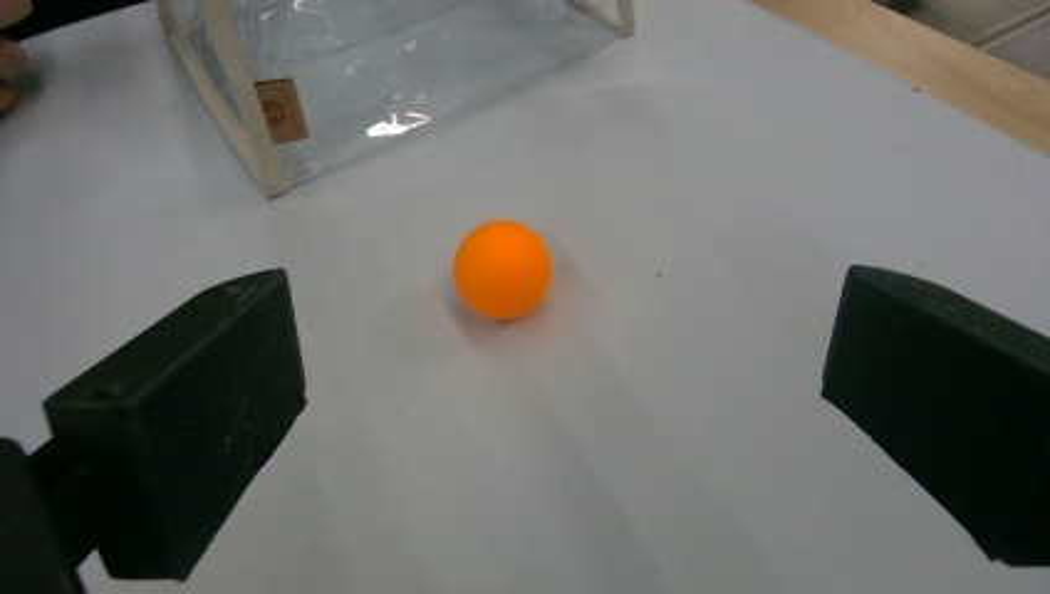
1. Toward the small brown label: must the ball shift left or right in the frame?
left
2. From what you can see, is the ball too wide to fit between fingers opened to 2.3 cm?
Yes
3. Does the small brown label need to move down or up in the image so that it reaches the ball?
down
